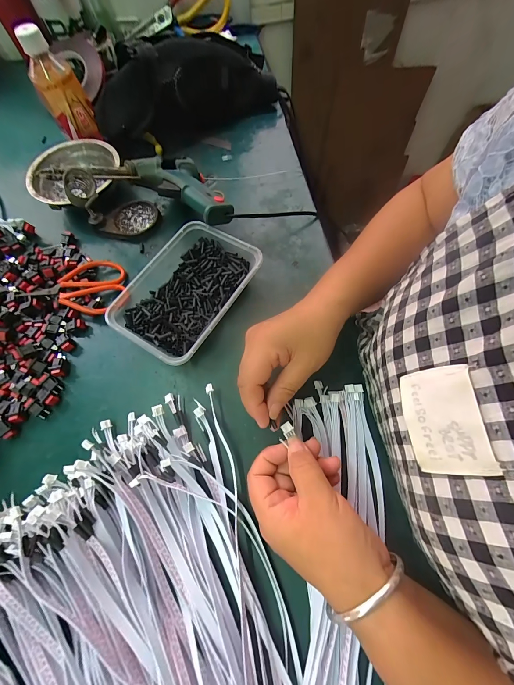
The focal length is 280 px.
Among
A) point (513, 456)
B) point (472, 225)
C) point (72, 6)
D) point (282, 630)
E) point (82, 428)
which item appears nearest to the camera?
point (513, 456)

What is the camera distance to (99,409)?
0.30 metres

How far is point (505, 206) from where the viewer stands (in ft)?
0.52

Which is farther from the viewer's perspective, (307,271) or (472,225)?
(307,271)

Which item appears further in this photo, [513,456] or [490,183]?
[490,183]

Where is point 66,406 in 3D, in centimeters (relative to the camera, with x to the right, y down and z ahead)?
(-20.8, 7.0, 30.5)

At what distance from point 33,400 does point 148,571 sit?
20.5 centimetres

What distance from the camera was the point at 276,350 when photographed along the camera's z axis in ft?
0.71

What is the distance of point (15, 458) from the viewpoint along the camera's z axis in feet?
0.92

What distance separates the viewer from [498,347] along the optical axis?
0.484 feet

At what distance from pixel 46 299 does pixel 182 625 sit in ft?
1.18

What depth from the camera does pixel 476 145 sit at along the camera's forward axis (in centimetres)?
20.6

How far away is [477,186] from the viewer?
180 millimetres

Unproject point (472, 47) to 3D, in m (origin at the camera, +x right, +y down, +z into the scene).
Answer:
(0.464, -0.635, 0.601)

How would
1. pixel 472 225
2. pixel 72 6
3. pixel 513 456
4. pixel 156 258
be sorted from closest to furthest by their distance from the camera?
1. pixel 513 456
2. pixel 472 225
3. pixel 156 258
4. pixel 72 6

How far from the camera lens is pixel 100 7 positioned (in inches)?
19.85

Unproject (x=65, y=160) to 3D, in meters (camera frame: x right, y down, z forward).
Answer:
(-0.282, -0.268, 0.412)

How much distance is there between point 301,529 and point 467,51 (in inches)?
37.93

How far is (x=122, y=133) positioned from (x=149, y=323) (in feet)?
1.04

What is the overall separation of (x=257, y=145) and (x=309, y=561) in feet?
1.72

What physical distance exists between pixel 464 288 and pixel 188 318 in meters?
0.26

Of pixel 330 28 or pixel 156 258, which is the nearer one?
pixel 156 258

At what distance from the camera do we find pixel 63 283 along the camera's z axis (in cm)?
33.8
